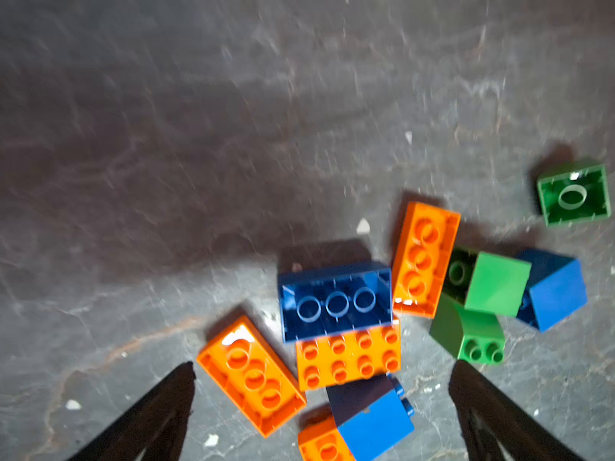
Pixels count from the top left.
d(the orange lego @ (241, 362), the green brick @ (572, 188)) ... 0.231 m
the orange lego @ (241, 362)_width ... 0.035 m
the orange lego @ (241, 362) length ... 0.066 m
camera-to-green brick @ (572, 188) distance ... 0.168 m
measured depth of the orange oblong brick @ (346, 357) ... 0.153 m
